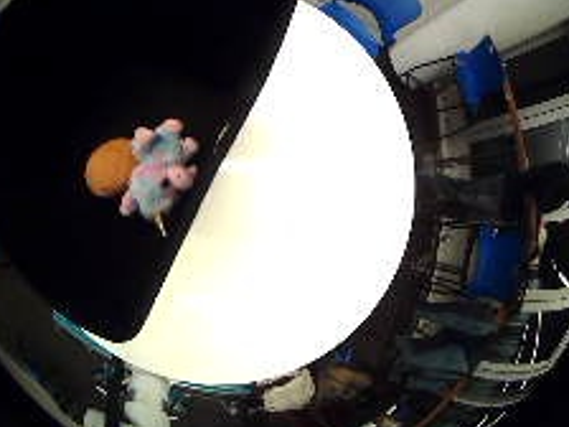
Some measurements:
[INFO] nearer of pixel (x=394, y=298) and pixel (x=290, y=92): pixel (x=290, y=92)
[INFO] pixel (x=394, y=298) to pixel (x=123, y=242) dist: 87.0 in
[INFO] distance camera to pixel (x=247, y=163): 13.8 in
[INFO] camera-to-pixel (x=392, y=199) distance: 20.4 in
[INFO] farther object (pixel (x=123, y=242) | pixel (x=222, y=212)): pixel (x=222, y=212)
[INFO] pixel (x=247, y=163) → pixel (x=313, y=250) length: 9.3 in
[INFO] pixel (x=313, y=250) depth from viewpoint: 17.0 in
